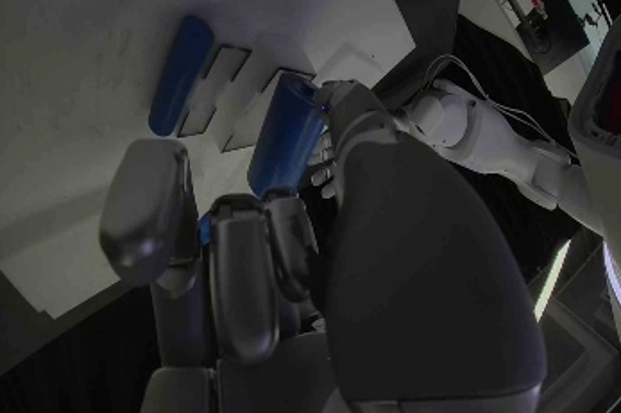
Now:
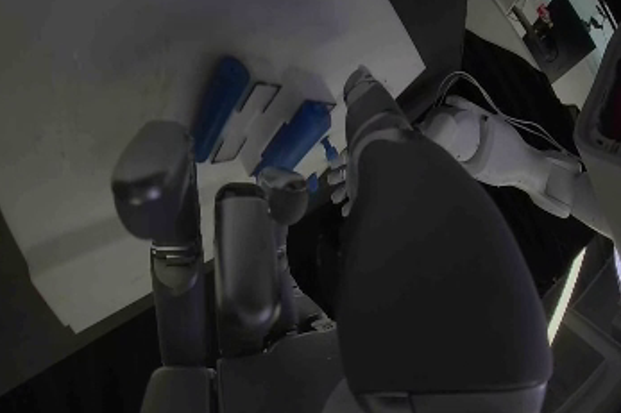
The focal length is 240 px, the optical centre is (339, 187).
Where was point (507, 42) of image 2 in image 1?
[500, 30]
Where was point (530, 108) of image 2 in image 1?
[520, 97]
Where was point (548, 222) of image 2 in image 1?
[534, 213]
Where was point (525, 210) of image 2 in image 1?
[511, 200]
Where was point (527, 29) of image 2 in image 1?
[521, 19]
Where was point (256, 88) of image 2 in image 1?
[222, 51]
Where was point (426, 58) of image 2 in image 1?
[417, 36]
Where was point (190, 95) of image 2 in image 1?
[151, 61]
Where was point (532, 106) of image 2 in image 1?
[522, 95]
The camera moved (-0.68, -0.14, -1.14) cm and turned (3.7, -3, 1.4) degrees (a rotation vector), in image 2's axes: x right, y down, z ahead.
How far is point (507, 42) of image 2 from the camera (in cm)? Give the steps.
Match in image 1: (500, 30)
Lens distortion: too large to triangulate
Depth by eye ≈ 114.7 cm
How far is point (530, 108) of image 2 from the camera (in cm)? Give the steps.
Match in image 1: (520, 97)
Lens distortion: too large to triangulate
Depth by eye ≈ 104.5 cm
